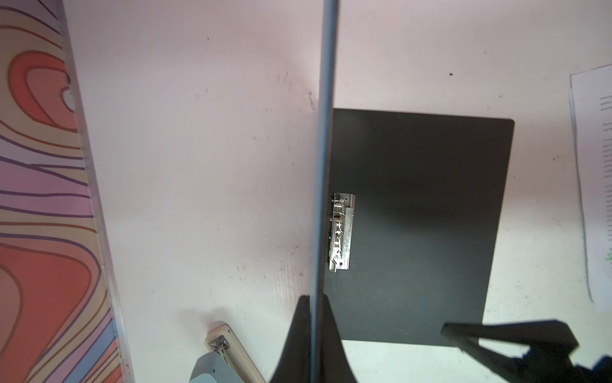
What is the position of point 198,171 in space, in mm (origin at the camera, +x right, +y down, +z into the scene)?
(-150, -22, 294)

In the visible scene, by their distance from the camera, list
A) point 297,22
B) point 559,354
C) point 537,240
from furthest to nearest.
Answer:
point 537,240, point 297,22, point 559,354

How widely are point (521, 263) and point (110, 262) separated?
59.3 centimetres

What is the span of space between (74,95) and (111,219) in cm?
16.8

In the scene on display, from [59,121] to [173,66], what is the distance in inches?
7.85

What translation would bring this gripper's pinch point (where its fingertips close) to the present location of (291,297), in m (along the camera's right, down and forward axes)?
(-0.023, 0.098, 0.218)

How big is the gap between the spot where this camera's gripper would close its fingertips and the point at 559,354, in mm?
214

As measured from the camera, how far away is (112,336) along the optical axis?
1.128 ft

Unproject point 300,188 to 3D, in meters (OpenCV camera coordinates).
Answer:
(-0.010, 0.000, 0.293)

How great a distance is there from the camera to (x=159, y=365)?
0.331 m

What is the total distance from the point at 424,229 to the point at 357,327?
0.164 metres

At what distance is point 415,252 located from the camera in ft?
0.981

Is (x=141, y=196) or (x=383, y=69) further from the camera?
(x=141, y=196)

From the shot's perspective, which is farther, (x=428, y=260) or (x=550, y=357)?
(x=428, y=260)

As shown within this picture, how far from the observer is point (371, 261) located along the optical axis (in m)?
0.300

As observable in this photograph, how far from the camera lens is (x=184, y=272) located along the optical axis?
31.2 centimetres

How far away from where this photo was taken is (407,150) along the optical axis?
28.4 centimetres

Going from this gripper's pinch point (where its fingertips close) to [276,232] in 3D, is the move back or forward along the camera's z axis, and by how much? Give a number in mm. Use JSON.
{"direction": "forward", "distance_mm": 207}

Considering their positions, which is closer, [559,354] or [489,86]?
[559,354]

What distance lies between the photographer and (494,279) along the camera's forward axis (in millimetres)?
301

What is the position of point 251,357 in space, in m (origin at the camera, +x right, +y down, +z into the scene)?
(-0.085, 0.241, 0.326)

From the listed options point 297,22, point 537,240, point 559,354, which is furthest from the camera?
point 537,240

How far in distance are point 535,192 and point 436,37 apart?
23.3cm

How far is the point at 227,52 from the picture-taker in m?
0.276

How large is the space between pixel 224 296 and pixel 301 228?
15.0 centimetres

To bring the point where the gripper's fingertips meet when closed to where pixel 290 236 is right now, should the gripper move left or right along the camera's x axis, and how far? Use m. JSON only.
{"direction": "left", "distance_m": 0.022}

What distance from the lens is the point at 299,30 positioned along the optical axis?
0.271m
